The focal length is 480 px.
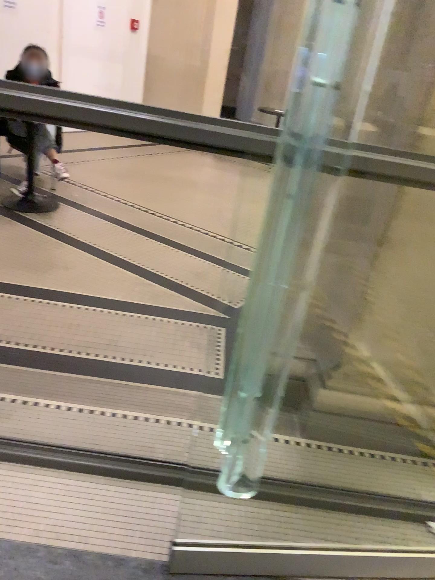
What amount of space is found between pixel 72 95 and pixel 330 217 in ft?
3.47

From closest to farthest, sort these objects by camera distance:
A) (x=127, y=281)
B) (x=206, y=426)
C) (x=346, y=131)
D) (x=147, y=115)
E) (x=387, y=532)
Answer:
(x=147, y=115)
(x=346, y=131)
(x=127, y=281)
(x=387, y=532)
(x=206, y=426)

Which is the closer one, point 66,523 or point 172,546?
point 172,546

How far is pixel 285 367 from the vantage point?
107cm

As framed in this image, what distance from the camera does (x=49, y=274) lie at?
1344mm

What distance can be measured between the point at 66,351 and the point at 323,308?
3.53 ft

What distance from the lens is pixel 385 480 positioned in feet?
5.93

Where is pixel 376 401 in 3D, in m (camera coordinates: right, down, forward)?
(0.63, 0.47, 1.91)

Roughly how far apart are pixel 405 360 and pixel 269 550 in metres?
0.91

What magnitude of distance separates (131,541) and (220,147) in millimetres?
1132

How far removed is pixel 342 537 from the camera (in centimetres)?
151

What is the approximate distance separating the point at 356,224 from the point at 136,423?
3.74 ft

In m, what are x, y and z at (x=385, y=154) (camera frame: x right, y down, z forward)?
(0.41, -0.32, 1.17)

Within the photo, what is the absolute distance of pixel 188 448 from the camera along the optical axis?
1.76 meters

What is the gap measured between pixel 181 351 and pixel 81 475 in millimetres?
569

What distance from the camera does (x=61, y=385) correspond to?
184 centimetres

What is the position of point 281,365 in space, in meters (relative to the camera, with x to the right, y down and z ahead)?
(0.14, 0.18, 1.05)

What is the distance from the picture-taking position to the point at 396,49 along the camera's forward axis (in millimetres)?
1595

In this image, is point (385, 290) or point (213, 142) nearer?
point (213, 142)

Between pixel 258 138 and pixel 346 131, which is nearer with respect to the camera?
pixel 258 138

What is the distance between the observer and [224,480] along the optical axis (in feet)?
4.31

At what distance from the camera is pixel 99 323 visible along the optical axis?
4.58 ft

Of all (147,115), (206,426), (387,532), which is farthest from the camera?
(206,426)
